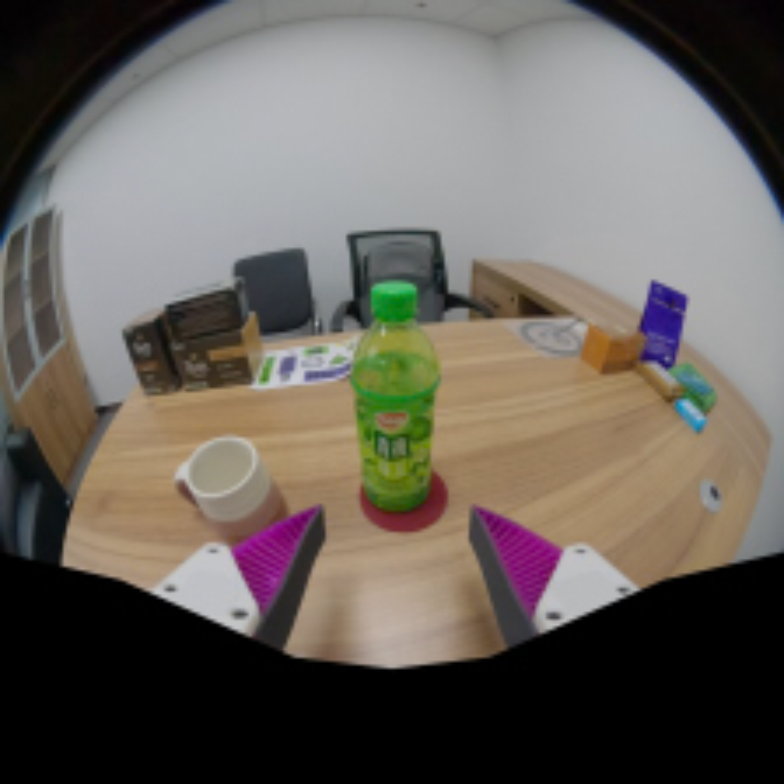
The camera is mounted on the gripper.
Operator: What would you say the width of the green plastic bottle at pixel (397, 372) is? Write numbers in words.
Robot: two inches
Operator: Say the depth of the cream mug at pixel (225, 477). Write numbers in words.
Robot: eleven inches
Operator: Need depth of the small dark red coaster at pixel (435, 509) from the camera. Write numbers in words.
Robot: eleven inches
